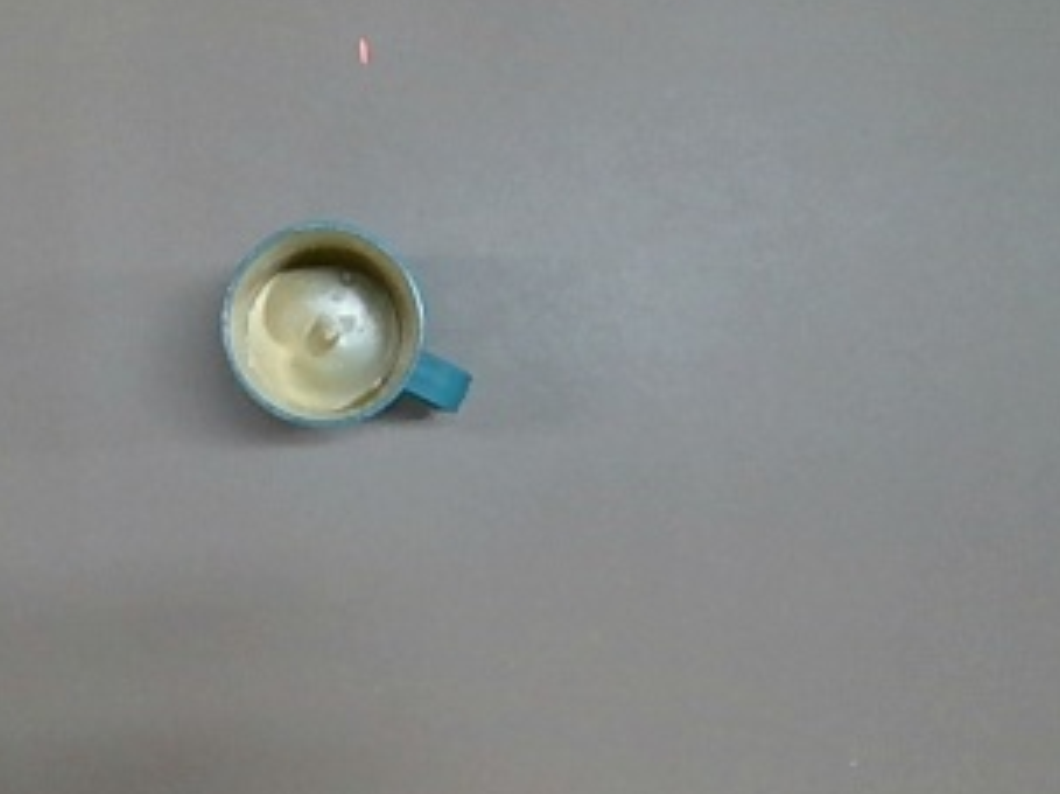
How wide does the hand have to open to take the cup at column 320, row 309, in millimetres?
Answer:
Approximately 91 millimetres.
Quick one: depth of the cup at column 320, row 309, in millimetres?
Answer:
That's 622 millimetres.
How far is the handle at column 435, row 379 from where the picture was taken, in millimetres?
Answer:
I'd estimate 617 millimetres.
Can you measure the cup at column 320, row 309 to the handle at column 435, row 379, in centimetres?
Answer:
Somewhere around 6.2 centimetres.
